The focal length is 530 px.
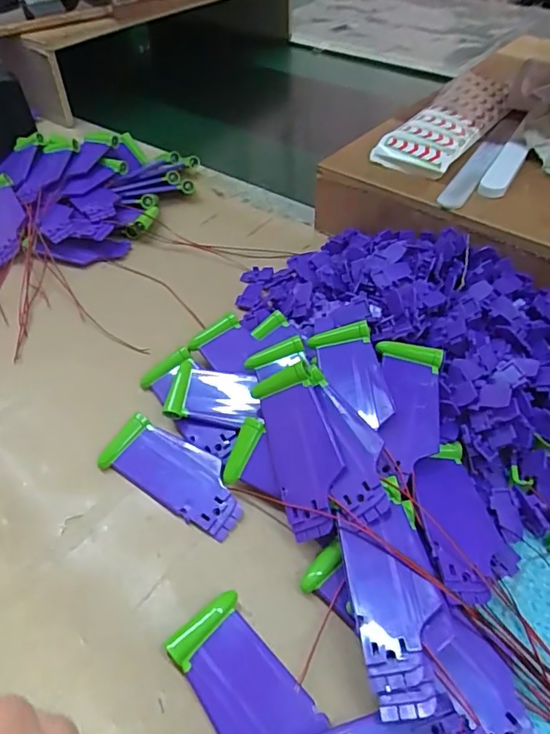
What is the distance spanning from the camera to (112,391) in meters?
0.35

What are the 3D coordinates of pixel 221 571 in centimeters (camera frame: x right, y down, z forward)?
(-2.7, 10.4, 26.9)

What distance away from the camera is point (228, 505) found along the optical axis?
28.7 cm

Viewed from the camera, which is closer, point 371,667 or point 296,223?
point 371,667

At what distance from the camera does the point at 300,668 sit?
234 millimetres

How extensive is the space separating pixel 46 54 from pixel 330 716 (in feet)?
2.20

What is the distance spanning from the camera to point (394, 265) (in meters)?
0.37

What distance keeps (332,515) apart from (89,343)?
0.728 feet

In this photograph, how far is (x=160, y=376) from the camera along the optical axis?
1.139ft

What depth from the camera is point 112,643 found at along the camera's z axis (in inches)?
9.77

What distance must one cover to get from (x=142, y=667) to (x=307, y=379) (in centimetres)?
15.8

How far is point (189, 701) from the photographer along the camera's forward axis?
23.0 centimetres

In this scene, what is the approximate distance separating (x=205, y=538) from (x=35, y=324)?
0.22 meters

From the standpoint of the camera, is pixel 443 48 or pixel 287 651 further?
pixel 443 48

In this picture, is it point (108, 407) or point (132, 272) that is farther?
point (132, 272)

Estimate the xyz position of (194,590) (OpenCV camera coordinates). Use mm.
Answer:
(-40, 112, 264)

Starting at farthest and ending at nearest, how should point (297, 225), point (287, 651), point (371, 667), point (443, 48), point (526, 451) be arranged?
point (443, 48) → point (297, 225) → point (526, 451) → point (287, 651) → point (371, 667)

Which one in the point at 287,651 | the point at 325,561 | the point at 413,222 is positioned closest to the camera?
the point at 287,651

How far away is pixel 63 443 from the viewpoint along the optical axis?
0.32 m

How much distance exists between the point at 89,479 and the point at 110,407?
0.05 meters

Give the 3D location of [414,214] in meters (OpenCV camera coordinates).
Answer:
(0.108, -0.118, 0.409)

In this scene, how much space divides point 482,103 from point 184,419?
39.3cm

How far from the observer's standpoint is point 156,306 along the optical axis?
406mm
